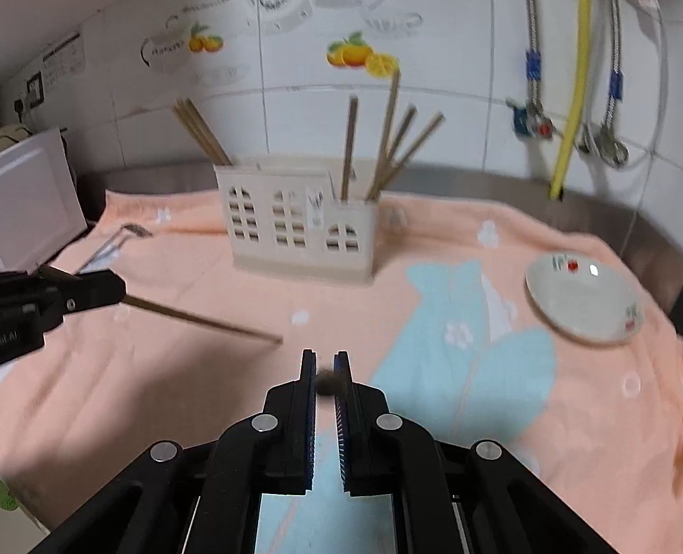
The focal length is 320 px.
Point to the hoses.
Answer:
(530,1)

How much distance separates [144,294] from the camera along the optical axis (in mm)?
374

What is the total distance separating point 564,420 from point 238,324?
0.351m

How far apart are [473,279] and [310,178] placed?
0.822 ft

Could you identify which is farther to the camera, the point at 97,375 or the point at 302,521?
the point at 97,375

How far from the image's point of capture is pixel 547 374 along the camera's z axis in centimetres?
27.4

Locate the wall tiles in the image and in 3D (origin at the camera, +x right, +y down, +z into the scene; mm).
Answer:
(453, 27), at (159, -336, 323)

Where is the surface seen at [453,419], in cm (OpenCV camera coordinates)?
(9.6, 12.0, 24.6)

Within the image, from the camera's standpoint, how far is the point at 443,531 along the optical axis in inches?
1.59

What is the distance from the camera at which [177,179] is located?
1.648ft

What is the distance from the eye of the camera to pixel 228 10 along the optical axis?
0.344 metres

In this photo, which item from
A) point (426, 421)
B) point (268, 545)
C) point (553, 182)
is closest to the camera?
point (268, 545)

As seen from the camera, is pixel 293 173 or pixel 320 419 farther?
pixel 293 173

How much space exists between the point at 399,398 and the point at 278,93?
43.5 cm

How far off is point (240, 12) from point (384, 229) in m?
0.410

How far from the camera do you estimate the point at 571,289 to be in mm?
374

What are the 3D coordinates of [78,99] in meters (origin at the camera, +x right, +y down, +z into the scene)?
(-0.558, -0.390, 0.443)

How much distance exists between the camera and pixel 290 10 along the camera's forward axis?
0.341m

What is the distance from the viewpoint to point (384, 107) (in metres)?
0.413
